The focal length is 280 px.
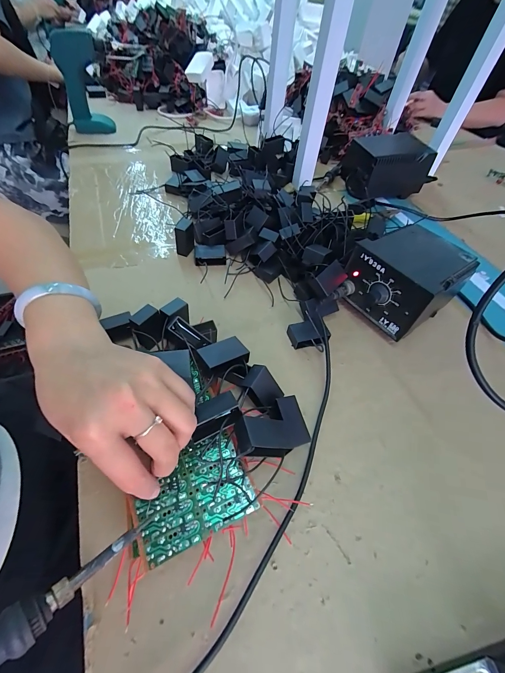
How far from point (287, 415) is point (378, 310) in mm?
195

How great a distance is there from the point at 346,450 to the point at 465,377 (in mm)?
179

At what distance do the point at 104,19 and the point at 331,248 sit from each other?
181.2 cm

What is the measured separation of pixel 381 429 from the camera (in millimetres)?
305

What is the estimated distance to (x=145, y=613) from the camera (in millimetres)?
206

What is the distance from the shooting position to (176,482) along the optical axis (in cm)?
23.6

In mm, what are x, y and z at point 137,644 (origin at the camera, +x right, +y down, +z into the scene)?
(-80, 214, 196)

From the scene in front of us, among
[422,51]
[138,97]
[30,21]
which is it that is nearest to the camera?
[422,51]

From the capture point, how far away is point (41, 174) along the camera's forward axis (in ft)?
2.82

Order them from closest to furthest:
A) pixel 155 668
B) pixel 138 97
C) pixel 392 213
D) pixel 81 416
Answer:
pixel 81 416 < pixel 155 668 < pixel 392 213 < pixel 138 97

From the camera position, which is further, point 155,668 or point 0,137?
point 0,137

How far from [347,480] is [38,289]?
323mm

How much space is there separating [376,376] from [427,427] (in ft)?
0.24

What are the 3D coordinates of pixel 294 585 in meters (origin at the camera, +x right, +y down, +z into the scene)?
(0.033, 0.196, 0.222)

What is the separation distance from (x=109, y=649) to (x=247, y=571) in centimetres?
10.3

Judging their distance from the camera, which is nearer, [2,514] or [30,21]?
[2,514]

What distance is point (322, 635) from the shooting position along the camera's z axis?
0.21m

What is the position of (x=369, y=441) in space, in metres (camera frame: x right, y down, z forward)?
(0.123, 0.111, 0.297)

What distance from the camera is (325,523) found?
0.25m

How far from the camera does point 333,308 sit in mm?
382

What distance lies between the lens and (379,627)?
8.34 inches

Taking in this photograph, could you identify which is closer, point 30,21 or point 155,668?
point 155,668

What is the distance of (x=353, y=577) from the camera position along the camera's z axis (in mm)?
229
